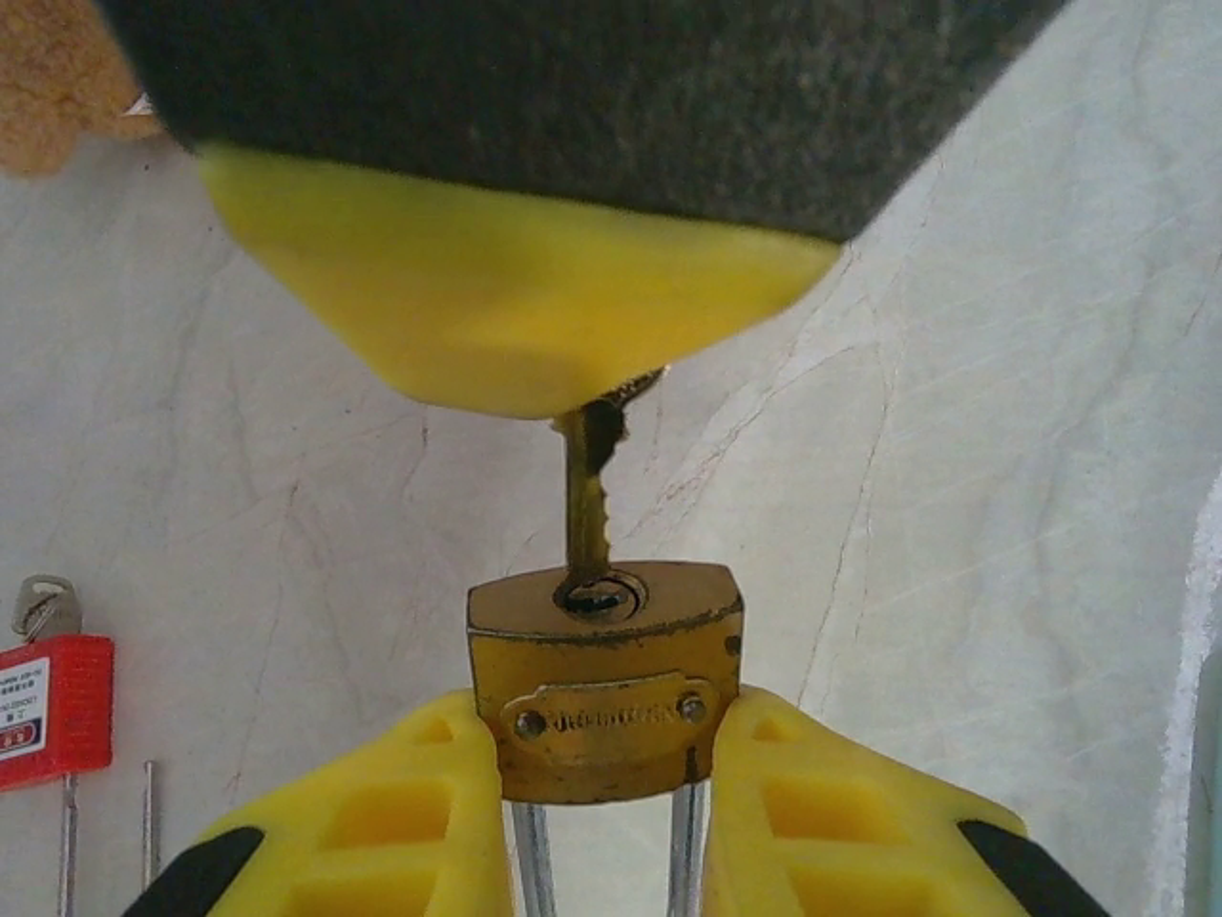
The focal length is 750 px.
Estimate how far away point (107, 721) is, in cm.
25.9
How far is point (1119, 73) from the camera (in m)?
0.225
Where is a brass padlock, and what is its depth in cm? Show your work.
Pixel: (621, 734)
Opposite edges: (476, 694), (737, 672)
Size in pixels = √((737 - 476)² + (694 - 672)²) = 262 px
Actual size ≈ 2.9 cm
Depth = focal length · actual size / size in pixels = 750 · 2.9 / 262 = 8.3 cm
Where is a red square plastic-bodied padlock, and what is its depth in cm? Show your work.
Pixel: (58, 679)
Opposite edges: (57, 637), (57, 776)
Size in pixels = 776 - 637 = 139 px
Actual size ≈ 4.5 cm
Depth = focal length · actual size / size in pixels = 750 · 4.5 / 139 = 24.3 cm
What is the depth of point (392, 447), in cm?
26.2
